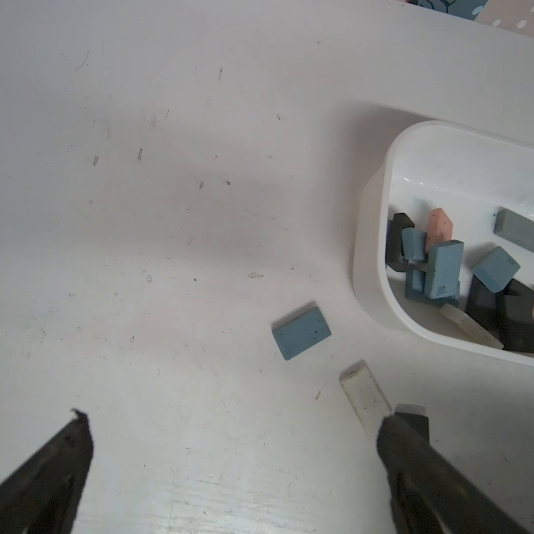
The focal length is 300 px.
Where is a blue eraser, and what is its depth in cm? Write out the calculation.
Position in the image: (301, 333)
Endpoints: (278, 346), (325, 320)
Apparent size = √((325 − 278)² + (346 − 320)²) = 54 px
Actual size ≈ 4.5 cm
Distance = focal length × actual size ÷ apparent size = 300 × 4.5 ÷ 54 = 25.0 cm
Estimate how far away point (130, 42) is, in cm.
30.4
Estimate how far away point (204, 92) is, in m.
0.300
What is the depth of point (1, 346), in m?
0.236
